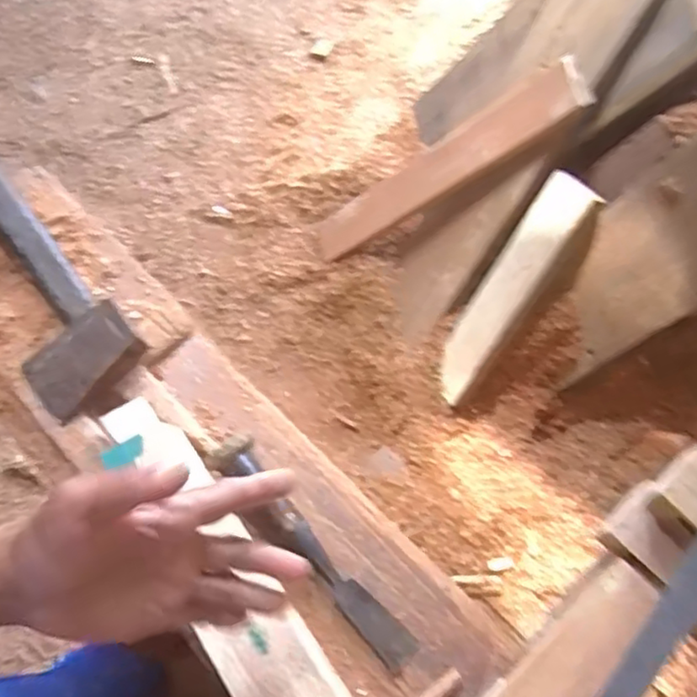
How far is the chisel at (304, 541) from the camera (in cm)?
58.7
